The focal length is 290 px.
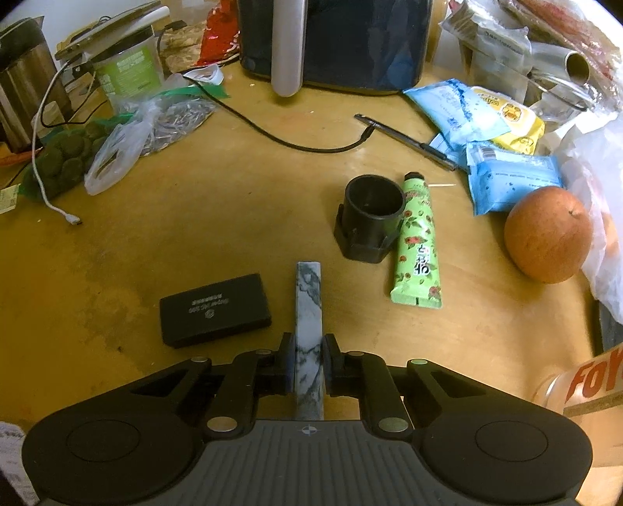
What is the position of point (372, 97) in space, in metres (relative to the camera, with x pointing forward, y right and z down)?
(0.319, 0.080, -0.222)

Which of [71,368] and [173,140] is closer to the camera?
[71,368]

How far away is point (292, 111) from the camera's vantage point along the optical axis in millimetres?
297

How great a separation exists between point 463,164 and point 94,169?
0.374 meters

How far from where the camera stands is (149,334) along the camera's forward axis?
172 millimetres

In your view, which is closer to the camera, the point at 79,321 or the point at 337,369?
the point at 337,369

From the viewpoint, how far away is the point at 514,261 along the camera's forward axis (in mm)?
193

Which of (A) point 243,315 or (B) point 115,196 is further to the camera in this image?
(B) point 115,196

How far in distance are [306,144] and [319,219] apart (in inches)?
3.75

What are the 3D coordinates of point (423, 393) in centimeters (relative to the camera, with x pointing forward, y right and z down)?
(7.3, 3.2, 3.5)

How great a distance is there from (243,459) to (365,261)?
0.168 m

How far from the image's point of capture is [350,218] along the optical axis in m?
0.173

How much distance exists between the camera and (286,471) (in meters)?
0.042

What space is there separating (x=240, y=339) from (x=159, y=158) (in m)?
0.215

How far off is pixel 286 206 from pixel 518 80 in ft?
1.064

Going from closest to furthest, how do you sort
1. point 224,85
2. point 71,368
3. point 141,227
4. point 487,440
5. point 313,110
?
point 487,440
point 71,368
point 141,227
point 313,110
point 224,85

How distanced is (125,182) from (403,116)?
317 mm

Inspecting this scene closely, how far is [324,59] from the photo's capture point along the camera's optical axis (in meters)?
0.275

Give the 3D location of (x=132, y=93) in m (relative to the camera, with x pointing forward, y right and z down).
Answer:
(0.293, -0.243, -0.245)

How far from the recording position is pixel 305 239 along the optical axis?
0.209 m

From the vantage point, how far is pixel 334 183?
9.32 inches

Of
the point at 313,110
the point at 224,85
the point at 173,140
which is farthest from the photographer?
the point at 224,85

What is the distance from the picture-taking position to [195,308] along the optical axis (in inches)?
6.50
